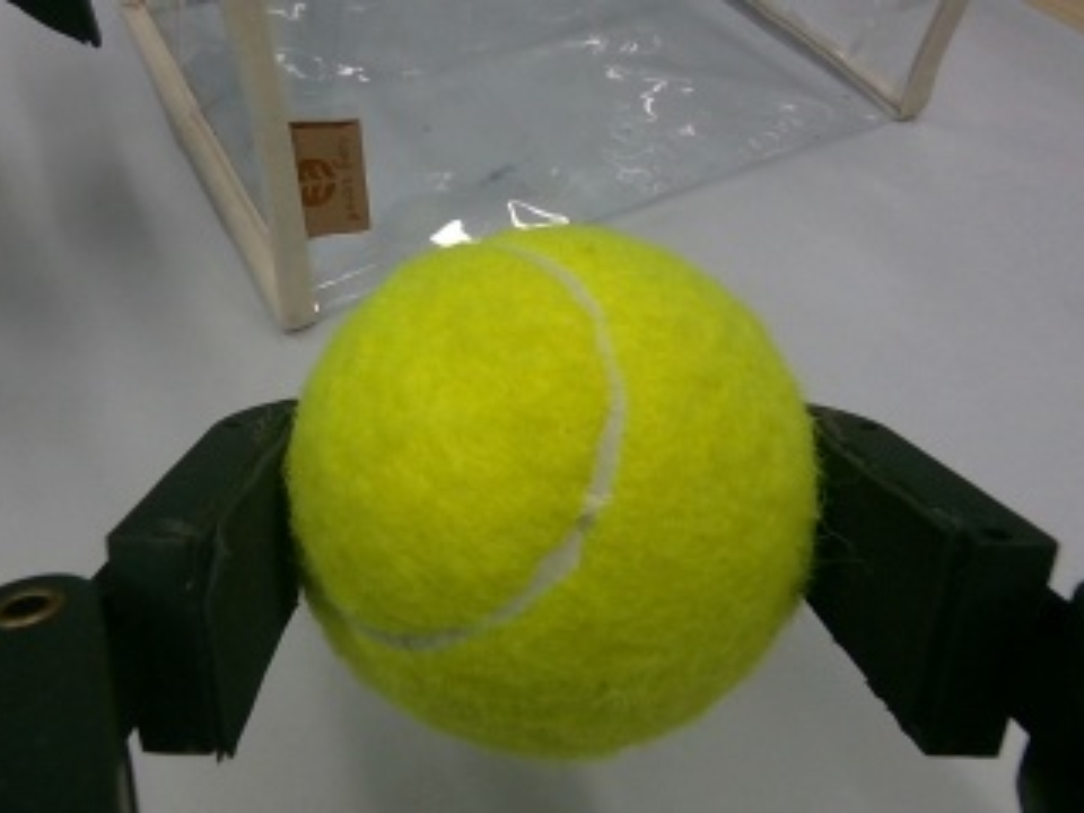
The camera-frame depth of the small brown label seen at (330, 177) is 19.0 cm.
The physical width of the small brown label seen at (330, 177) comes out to 1.7 cm.
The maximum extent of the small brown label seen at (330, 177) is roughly 2.8 cm.
